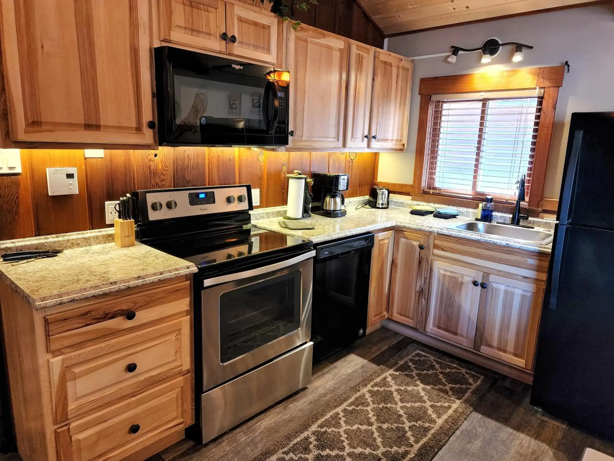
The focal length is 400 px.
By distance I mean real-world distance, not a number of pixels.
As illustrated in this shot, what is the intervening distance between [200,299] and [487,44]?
111 inches

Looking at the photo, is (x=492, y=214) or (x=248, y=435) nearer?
(x=248, y=435)

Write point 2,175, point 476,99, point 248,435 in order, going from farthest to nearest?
point 476,99
point 248,435
point 2,175

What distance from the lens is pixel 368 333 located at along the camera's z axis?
10.4 ft

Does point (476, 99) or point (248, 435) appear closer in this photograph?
point (248, 435)

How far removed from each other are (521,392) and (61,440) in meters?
2.50

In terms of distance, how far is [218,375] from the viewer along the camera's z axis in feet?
6.44

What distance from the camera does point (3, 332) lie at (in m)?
1.83

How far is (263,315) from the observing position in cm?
216

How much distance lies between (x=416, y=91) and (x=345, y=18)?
868 millimetres

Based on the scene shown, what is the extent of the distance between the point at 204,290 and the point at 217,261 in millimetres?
152

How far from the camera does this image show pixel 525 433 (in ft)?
7.13

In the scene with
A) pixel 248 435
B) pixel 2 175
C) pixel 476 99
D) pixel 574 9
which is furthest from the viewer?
pixel 476 99

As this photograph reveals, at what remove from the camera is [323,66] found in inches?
107

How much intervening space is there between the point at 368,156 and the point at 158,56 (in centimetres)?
232

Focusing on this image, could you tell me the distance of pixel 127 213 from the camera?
2.02 meters

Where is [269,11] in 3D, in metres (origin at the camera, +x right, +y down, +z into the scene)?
(-0.21, -1.24, 2.29)

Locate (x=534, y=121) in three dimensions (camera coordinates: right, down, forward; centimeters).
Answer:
(165, -79, 292)

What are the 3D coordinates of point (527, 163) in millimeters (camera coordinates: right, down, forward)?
(1642, -498, 2990)

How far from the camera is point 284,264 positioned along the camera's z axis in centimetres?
214

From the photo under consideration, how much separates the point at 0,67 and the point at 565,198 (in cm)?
257

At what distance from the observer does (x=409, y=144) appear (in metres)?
3.64

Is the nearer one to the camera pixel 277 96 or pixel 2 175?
pixel 2 175
